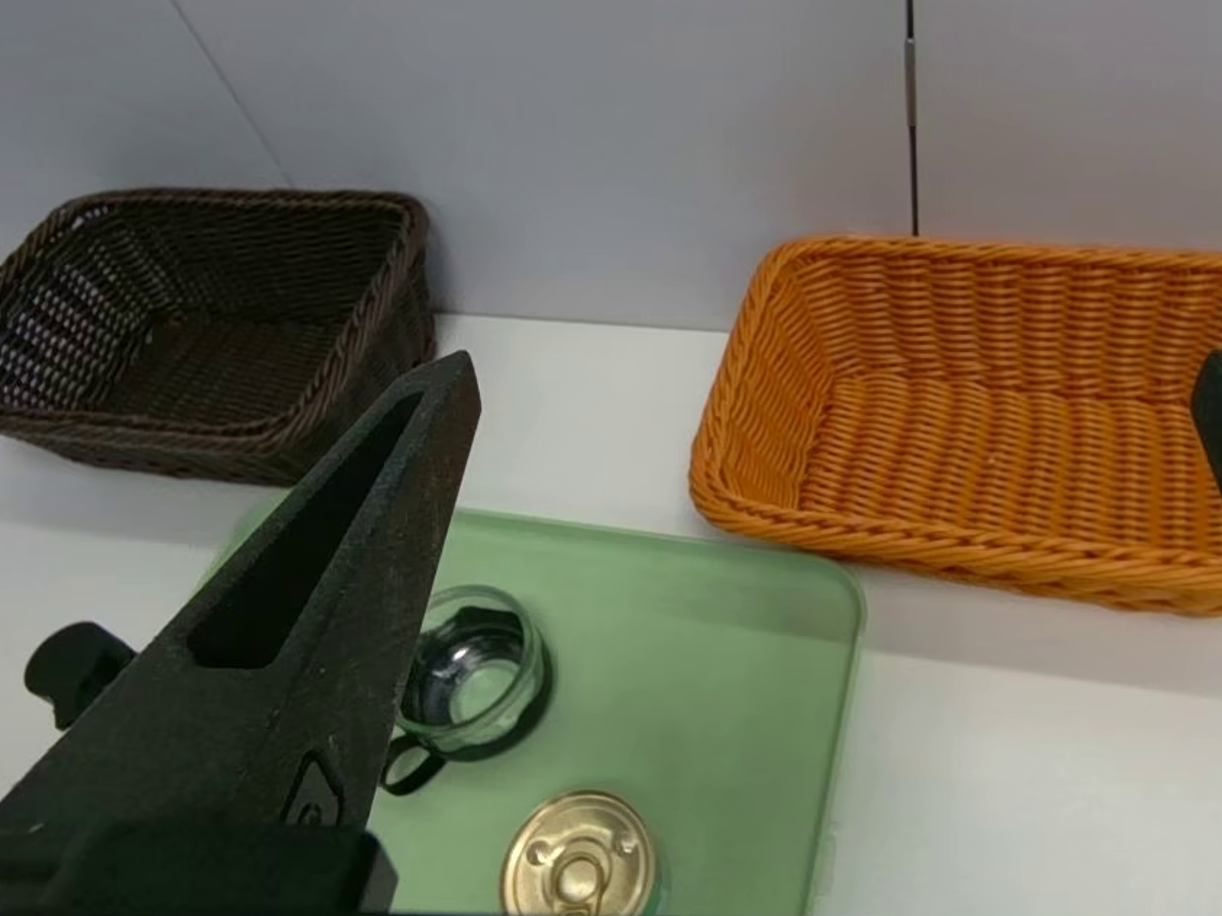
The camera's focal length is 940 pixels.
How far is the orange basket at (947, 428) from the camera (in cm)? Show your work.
Real size ≈ 18.3 cm
Opposite edges: (1019, 590), (1053, 248)
Size in the image = √((1053 - 1019)² + (590 - 248)²) = 344 px
Distance = focal length · real size / size in the image = 940 · 18.3 / 344 = 50.0 cm
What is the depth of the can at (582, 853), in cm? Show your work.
Real size ≈ 6.3 cm
Opposite edges: (507, 851), (655, 855)
Size in the image = √((655 - 507)² + (855 - 851)²) = 148 px
Distance = focal length · real size / size in the image = 940 · 6.3 / 148 = 40.0 cm
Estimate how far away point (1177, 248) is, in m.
0.496
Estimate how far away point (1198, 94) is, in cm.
42.8
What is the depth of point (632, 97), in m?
0.498
